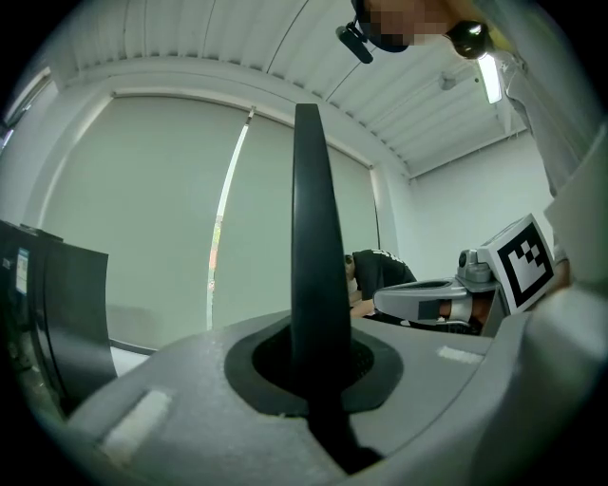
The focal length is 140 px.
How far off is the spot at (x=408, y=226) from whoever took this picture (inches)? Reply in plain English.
The camera sees the spot at (x=408, y=226) at a depth of 71.5in.
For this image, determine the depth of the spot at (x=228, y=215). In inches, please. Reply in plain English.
The depth of the spot at (x=228, y=215) is 35.0in.
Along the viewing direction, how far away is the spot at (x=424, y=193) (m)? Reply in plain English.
In this image, the depth of the spot at (x=424, y=193) is roughly 1.995m.
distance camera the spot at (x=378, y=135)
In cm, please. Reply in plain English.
From the lens, the spot at (x=378, y=135) is about 165.5cm away.
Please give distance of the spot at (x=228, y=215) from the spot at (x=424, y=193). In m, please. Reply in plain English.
The spot at (x=424, y=193) lies at a distance from the spot at (x=228, y=215) of about 2.875m.
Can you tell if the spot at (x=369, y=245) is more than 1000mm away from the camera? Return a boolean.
True
